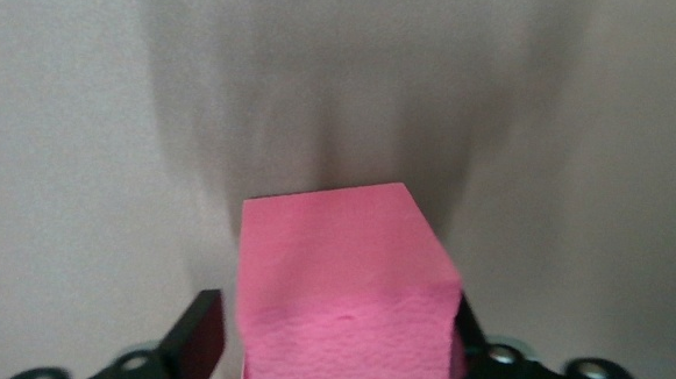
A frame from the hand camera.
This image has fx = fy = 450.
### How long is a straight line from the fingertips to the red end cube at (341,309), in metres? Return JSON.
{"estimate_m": 0.050}

